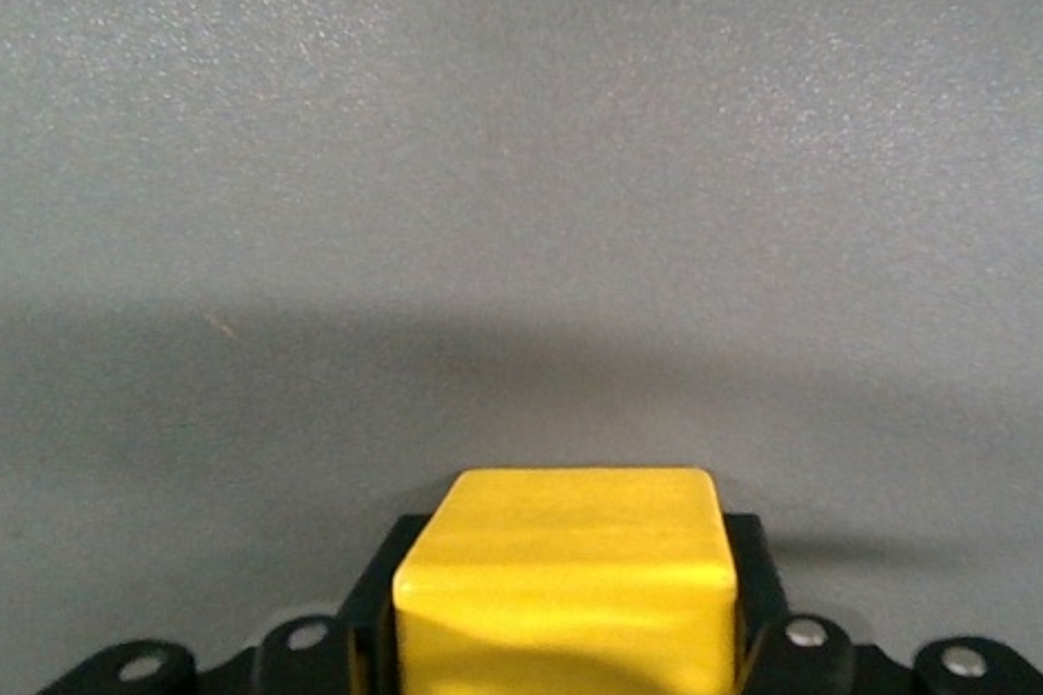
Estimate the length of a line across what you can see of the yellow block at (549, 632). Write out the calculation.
Actual size ~ 4.8 cm
Endpoints: (396, 635), (738, 630)
Apparent size = sqrt((738 - 396)**2 + (635 - 630)**2) = 342 px
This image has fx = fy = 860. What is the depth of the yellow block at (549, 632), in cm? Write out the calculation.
Depth = focal length * actual size / apparent size = 860 * 4.8 / 342 = 12.1 cm
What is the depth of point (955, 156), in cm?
17.0
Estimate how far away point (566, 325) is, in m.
0.170
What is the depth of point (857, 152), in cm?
16.9
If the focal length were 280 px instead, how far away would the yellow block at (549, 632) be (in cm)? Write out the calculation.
Depth = focal length * actual size / apparent size = 280 * 4.8 / 342 = 3.9 cm
